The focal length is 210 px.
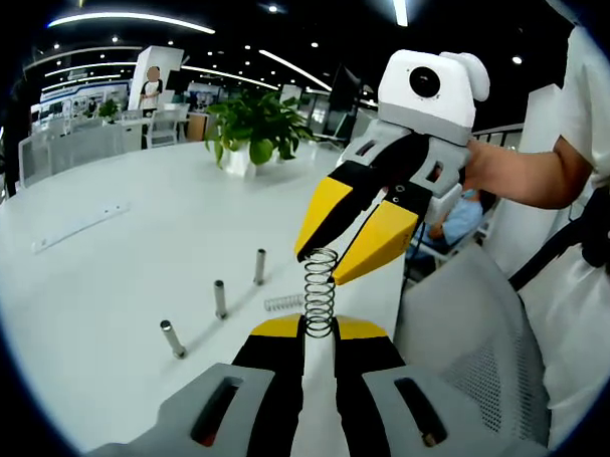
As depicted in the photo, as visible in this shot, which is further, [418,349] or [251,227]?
[251,227]

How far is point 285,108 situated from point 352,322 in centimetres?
66.3

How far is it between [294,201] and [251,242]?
0.809ft

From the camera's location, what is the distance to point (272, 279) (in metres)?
0.315

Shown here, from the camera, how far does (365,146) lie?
0.137 metres

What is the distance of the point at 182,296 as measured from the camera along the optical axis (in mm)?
239

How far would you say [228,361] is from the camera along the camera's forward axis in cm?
18.5

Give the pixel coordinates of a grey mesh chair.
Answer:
(475, 341)

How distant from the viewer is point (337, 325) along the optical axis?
95mm

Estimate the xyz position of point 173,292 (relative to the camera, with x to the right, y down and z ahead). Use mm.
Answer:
(-179, 88, 239)

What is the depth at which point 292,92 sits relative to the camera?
17.332 ft

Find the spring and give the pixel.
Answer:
[320, 292]

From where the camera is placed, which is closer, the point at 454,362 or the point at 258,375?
the point at 258,375

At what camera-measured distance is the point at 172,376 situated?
145 millimetres

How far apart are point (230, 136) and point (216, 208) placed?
271mm

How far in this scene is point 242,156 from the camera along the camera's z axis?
0.646m

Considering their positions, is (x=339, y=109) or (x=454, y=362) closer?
(x=454, y=362)

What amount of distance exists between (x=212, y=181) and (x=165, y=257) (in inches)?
14.58

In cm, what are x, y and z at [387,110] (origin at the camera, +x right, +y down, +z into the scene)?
(6.2, -9.0, 13.6)
